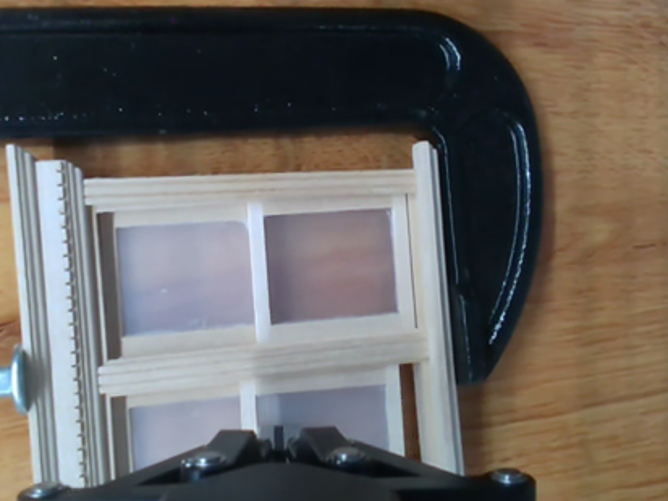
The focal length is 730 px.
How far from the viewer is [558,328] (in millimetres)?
301

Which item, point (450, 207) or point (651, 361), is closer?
point (450, 207)

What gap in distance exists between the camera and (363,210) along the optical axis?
27.4 cm

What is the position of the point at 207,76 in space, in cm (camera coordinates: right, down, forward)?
(-4.5, -6.2, 25.5)

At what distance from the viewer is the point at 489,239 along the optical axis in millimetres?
273

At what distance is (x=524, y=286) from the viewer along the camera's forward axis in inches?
10.91

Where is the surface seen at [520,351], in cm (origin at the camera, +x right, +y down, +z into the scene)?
(7.4, 4.0, 29.7)

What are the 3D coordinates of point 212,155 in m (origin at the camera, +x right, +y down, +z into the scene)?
(-0.045, -0.035, 0.268)

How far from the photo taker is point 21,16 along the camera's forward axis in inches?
9.45

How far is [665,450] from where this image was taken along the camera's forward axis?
1.031 ft

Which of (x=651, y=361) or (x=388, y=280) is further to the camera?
(x=651, y=361)

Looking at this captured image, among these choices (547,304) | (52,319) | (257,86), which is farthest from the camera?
(547,304)

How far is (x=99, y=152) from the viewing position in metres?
0.26

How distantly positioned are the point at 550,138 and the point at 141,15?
6.50 inches

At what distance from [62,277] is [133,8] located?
0.315ft

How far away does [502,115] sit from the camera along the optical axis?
279mm

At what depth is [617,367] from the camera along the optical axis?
30.8 cm

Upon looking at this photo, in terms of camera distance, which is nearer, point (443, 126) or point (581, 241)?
point (443, 126)

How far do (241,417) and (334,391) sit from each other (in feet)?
0.12

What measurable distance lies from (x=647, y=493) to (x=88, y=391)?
22.9 cm

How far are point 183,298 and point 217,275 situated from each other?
15mm

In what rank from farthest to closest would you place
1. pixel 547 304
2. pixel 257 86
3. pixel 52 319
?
1. pixel 547 304
2. pixel 257 86
3. pixel 52 319

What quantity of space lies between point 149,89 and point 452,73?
111mm
